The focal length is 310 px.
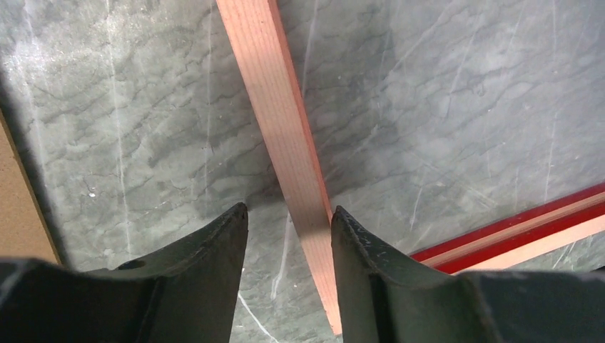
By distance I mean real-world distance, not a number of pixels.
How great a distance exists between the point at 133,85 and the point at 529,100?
0.193 metres

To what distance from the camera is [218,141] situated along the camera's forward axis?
0.136 meters

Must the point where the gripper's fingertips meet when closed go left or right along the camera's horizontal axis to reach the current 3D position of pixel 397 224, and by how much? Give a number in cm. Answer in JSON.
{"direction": "right", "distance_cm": 6.3}

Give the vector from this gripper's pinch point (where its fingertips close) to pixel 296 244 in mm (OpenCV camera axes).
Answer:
(3, 22, 24)

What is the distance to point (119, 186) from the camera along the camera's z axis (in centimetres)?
13.5

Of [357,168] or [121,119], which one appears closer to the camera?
[121,119]

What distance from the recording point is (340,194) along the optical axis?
0.164 metres

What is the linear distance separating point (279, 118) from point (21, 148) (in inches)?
4.01

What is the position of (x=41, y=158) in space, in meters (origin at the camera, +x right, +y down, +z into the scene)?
(-0.105, -0.006, 0.123)

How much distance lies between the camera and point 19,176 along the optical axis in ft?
0.392

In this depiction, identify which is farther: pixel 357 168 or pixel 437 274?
pixel 357 168

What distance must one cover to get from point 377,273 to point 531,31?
0.492 feet

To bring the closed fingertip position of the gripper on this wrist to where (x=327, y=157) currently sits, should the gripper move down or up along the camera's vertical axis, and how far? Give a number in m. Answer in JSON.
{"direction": "up", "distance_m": 0.025}

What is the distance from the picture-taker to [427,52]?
13.8 centimetres

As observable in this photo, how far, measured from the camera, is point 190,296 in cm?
7.3

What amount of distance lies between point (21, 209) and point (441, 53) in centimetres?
19.3

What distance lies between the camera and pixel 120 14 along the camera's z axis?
0.350 ft

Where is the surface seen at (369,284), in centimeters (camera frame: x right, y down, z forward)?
(1.5, 2.4, 6.6)

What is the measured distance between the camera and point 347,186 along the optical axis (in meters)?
0.163

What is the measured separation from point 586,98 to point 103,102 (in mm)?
244

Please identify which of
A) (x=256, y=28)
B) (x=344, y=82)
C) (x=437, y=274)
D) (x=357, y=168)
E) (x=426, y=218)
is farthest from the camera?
(x=426, y=218)

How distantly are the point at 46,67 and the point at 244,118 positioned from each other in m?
0.073

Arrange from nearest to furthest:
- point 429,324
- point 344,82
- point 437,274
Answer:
point 429,324
point 437,274
point 344,82

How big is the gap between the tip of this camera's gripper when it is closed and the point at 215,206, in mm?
36

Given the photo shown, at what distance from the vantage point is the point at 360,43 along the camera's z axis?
0.130 metres

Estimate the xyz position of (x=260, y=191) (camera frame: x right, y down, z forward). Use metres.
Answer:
(-0.020, 0.009, 0.152)

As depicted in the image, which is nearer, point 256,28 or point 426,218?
point 256,28
